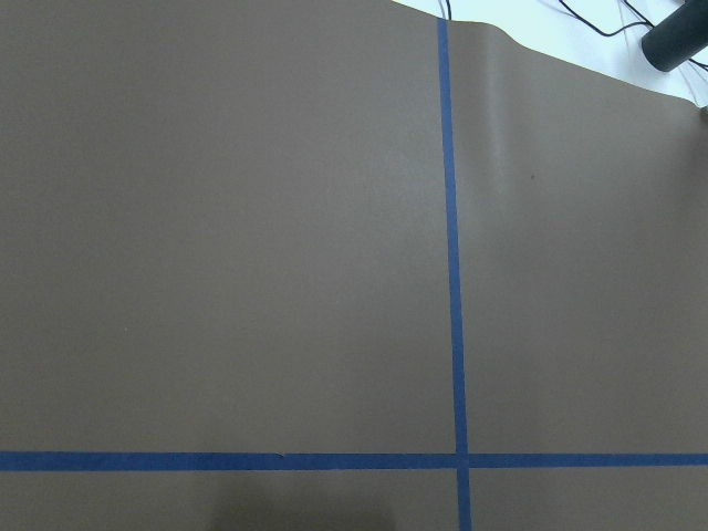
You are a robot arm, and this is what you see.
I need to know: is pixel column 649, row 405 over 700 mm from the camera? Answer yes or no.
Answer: no
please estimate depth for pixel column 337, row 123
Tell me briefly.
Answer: 410 mm, roughly.
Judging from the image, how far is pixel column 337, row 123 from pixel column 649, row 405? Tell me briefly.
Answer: About 366 mm, straight-line.
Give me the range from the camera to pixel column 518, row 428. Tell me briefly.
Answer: I'd say 395 mm.
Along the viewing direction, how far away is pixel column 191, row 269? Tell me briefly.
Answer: Maybe 335 mm.
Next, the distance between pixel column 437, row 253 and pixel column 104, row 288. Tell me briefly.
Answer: Straight line: 241 mm.
